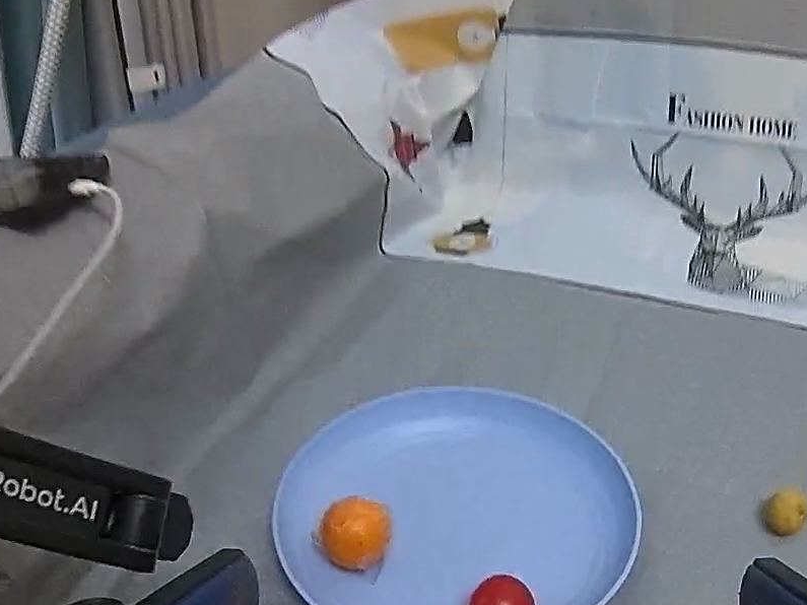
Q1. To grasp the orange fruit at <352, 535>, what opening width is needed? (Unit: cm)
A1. 3.7 cm.

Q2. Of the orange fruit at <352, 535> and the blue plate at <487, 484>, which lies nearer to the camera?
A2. The orange fruit.

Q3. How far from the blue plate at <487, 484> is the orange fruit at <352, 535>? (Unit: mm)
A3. 96 mm.

